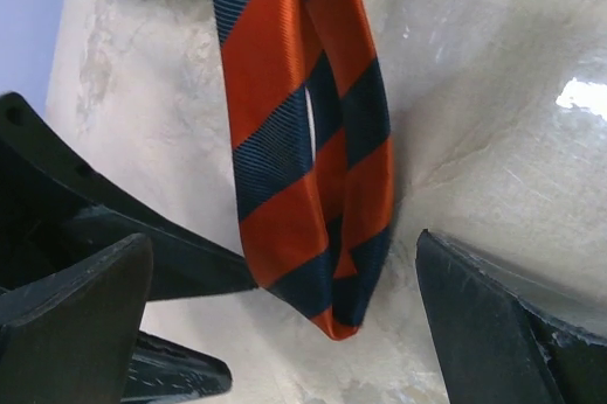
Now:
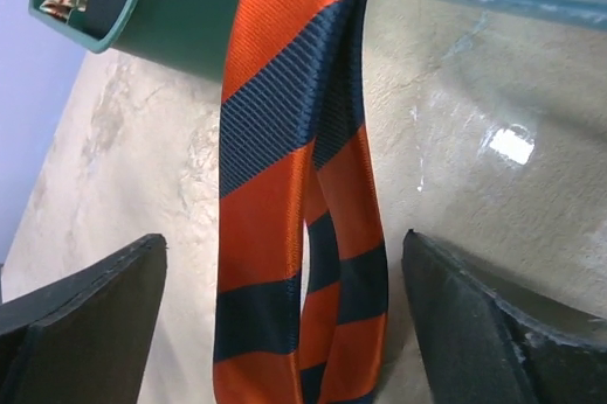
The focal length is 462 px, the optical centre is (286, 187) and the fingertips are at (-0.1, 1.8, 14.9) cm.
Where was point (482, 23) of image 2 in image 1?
out of view
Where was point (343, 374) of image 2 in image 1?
[359, 215]
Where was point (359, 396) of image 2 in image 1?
[377, 232]
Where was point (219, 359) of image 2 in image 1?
[244, 217]
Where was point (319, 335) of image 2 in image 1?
[334, 189]
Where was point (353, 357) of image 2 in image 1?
[366, 197]
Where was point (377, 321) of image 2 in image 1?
[383, 149]
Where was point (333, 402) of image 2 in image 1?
[355, 246]
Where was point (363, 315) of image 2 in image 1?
[369, 148]
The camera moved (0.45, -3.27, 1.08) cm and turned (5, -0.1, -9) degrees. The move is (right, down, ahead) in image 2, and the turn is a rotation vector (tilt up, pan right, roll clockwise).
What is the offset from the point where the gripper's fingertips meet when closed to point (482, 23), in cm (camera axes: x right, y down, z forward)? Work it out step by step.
In image 1: out of view, so can't triangulate
Depth by eye ≈ 15.1 cm
Right of the camera = (x - centre x) · depth / focal length = (482 - 286) · 15.1 / 462 = 6.4 cm
Down from the camera = (y - centre y) · depth / focal length = (23 - 187) · 15.1 / 462 = -5.4 cm
From the fingertips = (right, down, depth) - fingertips = (6.4, -5.4, 15.1) - (-0.1, 1.8, 14.9) = (6.5, -7.2, 0.2) cm
Between the fingers? no
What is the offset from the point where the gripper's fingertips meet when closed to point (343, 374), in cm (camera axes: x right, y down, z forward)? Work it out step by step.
In image 1: (359, 215)
Lens distortion: small
With the camera's turn undone = (359, 215) rotated by (-5, 0.1, 9) degrees = (352, 267)
Shift in y = 267 - 374 = -107 px
Pixels from centre = 267 - 187 = 80 px
Depth = (focal length · move down - pixels from centre · move ahead) / shift = (462 · (-3.27) - 80 · 1.08) / (-107) = (-1510.74 - 86.4) / (-107) = -1597.14 / (-107) = 14.9 cm
Right of the camera = (x - centre x) · depth / focal length = (343 - 286) · 14.9 / 462 = 1.8 cm
Down from the camera = (y - centre y) · depth / focal length = (374 - 187) · 14.9 / 462 = 6.0 cm
From the fingertips = (right, down, depth) - fingertips = (1.8, 6.0, 14.9) - (-0.1, 1.8, 14.9) = (1.9, 4.2, 0.0) cm
Between the fingers? no
